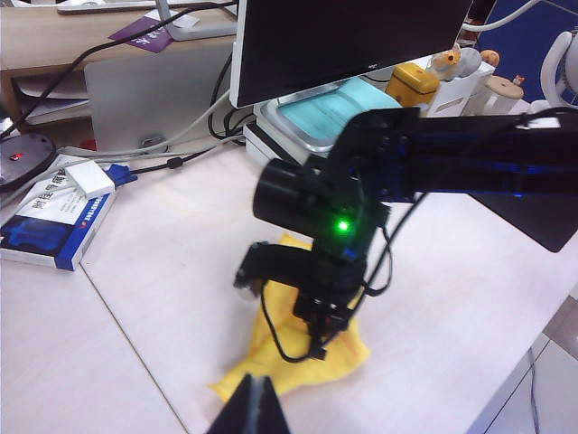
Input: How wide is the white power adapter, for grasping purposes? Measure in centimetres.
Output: 4.0 cm.
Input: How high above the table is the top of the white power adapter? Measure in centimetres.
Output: 3.9 cm.
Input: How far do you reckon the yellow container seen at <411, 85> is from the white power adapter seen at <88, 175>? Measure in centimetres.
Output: 59.9 cm.
